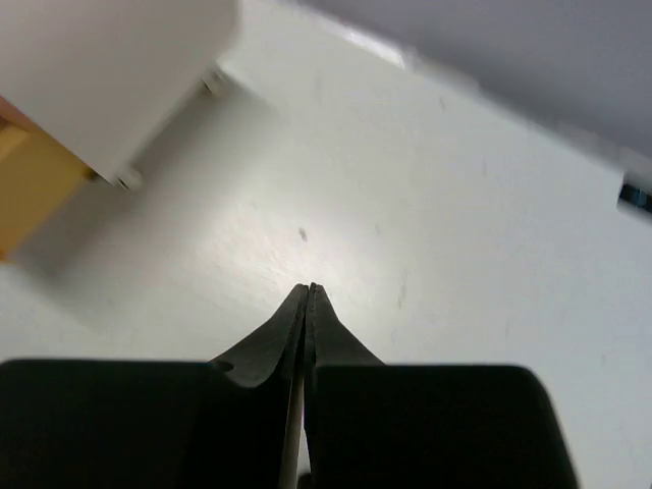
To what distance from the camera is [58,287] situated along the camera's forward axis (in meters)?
0.370

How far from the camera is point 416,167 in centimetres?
41.9

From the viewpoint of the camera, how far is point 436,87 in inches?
17.46

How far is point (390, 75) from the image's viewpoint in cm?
44.1

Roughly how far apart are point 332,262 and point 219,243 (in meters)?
0.111

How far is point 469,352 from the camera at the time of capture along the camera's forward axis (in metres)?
0.382

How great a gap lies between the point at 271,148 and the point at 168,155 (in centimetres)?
10.4

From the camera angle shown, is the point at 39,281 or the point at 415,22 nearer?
the point at 39,281

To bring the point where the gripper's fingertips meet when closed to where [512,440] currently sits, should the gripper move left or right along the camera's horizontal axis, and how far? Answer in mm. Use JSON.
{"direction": "right", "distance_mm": 21}

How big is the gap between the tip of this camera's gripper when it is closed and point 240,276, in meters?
0.245

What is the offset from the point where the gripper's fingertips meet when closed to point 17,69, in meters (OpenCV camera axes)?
(-0.141, -0.103, 0.039)

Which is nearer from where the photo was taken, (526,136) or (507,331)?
(507,331)

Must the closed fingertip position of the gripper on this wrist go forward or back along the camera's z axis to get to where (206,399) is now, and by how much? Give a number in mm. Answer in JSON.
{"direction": "back", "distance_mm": 115}

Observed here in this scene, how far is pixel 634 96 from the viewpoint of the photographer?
1.196ft

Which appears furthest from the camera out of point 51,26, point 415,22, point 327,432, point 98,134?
point 415,22

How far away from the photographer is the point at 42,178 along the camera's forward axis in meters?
0.246

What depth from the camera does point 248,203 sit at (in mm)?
399

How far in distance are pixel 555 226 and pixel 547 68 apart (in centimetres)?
15.7

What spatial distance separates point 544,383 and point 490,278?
0.112m

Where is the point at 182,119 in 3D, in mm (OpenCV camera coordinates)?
(-149, -136, 413)

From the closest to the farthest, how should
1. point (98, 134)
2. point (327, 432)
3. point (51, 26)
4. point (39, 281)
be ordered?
1. point (327, 432)
2. point (51, 26)
3. point (98, 134)
4. point (39, 281)

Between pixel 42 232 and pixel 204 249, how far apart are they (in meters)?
0.156

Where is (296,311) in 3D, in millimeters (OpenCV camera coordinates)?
(-8, 17, 115)

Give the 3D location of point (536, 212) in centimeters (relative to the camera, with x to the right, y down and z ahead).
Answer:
(22.2, -4.0, 41.9)

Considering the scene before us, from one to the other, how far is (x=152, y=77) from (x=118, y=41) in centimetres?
3.8

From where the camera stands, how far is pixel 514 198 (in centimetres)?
42.1

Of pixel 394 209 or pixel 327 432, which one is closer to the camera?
pixel 327 432
